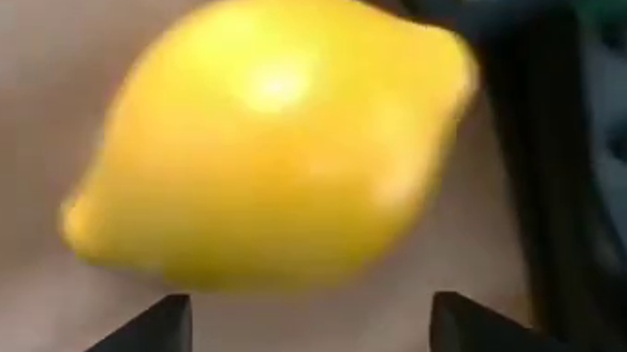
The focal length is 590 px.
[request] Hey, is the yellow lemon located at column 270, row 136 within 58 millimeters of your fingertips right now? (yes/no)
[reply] Yes
